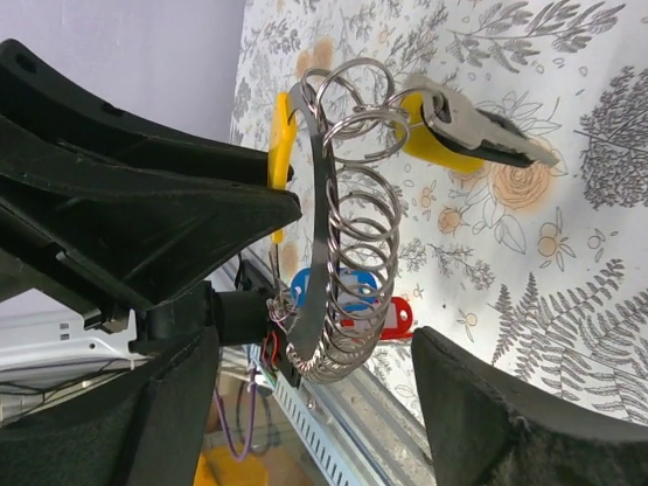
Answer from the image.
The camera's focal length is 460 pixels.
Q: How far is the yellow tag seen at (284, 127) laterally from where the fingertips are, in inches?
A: Left by 0.5 in
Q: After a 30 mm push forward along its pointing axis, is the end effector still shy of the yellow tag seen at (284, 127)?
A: Yep
